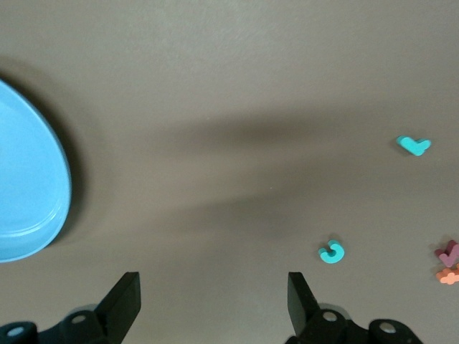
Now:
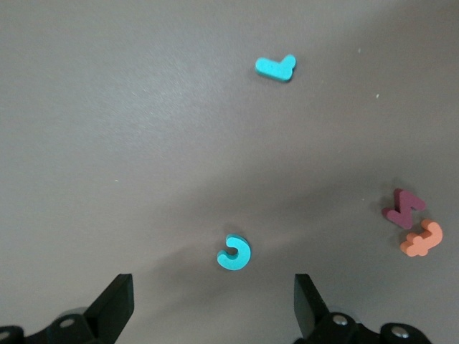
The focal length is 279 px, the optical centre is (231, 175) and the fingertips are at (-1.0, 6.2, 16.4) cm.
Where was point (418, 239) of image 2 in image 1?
[451, 274]
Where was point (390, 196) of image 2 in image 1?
[445, 243]
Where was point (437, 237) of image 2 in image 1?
out of view
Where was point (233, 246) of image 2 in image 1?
[333, 249]
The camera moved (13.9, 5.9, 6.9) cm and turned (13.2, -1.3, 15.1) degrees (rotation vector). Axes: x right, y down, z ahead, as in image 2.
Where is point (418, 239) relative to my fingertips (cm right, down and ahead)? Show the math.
Same point in image 1: (451, 274)
Lens distortion: small
Without the rotation = (451, 274) rotated by (-13.2, 1.3, -15.1) degrees = (512, 284)
Shift in x = 512 - 418 = 94 px
Pixels from centre = 512 - 231 = 281 px
Depth = (focal length * move right - pixels from centre * move ahead) / shift = (279 * 13.9 - 281 * 6.9) / 94 = (3878.1 - 1938.9) / 94 = 1939.2 / 94 = 20.6 cm
Right of the camera: about 14.0 cm
Down from the camera: about 4.8 cm
From the fingertips = (right, down, depth) - fingertips = (14.0, 4.8, 20.6) - (-1.0, 6.2, 16.4) = (15.0, -1.4, 4.2) cm
Between the fingers? no
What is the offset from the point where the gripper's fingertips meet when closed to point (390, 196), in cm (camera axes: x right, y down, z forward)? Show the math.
Same point in image 1: (445, 243)
Lens distortion: small
Without the rotation = (445, 243) rotated by (-13.2, 1.3, -15.1) degrees = (489, 251)
Shift in x = 489 - 390 = 99 px
Pixels from centre = 489 - 231 = 258 px
Depth = (focal length * move right - pixels from centre * move ahead) / shift = (279 * 13.9 - 258 * 6.9) / 99 = (3878.1 - 1780.2) / 99 = 2097.9 / 99 = 21.2 cm
Right of the camera = (x - centre x) * depth / focal length = (390 - 231) * 21.2 / 279 = 12.1 cm
Down from the camera = (y - centre y) * depth / focal length = (196 - 175) * 21.2 / 279 = 1.6 cm
From the fingertips = (right, down, depth) - fingertips = (12.1, 1.6, 21.2) - (-1.0, 6.2, 16.4) = (13.1, -4.6, 4.8) cm
Between the fingers? no
